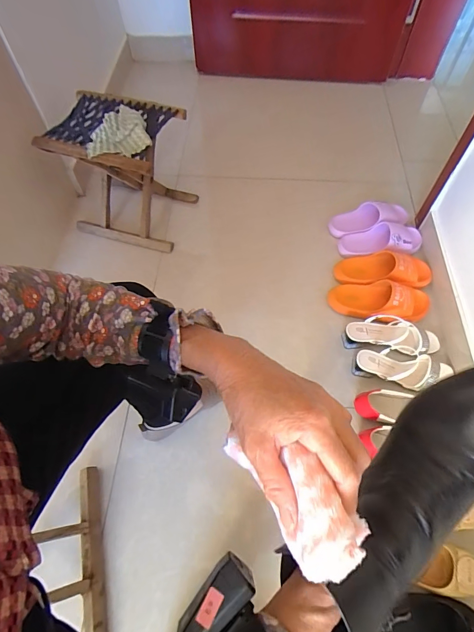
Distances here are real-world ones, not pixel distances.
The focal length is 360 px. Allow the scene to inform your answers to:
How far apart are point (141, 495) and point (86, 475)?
0.124 meters

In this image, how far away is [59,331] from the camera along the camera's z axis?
340 mm

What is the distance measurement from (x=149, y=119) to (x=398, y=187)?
32.33 inches

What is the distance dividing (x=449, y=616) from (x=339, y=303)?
67.1cm

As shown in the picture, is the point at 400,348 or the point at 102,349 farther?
the point at 400,348

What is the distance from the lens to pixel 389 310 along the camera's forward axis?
0.930 m

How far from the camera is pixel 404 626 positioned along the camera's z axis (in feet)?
2.063

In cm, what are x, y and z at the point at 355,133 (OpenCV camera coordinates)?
(44.6, -69.0, 136.5)

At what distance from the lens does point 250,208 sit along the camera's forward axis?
119.0 cm

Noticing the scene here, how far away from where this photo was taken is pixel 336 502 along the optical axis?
235 millimetres

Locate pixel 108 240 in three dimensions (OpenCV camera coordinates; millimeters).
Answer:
(-400, -236, 1123)

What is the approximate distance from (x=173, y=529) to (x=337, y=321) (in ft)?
2.044

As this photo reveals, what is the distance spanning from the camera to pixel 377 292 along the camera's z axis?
0.969m

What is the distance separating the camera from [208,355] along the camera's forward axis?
0.285 metres

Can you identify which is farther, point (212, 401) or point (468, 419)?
point (212, 401)

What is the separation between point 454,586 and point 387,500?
0.564m

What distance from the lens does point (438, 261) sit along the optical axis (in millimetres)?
1061

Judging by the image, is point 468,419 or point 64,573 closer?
point 468,419

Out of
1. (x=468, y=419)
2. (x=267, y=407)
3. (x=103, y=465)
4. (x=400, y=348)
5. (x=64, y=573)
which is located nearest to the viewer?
(x=267, y=407)

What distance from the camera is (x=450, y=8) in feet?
4.555

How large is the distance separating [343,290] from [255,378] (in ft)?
2.618

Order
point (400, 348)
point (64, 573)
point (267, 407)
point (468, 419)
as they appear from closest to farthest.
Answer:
1. point (267, 407)
2. point (468, 419)
3. point (64, 573)
4. point (400, 348)

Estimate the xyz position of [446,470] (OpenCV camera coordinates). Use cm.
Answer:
(17.2, 12.6, 29.6)
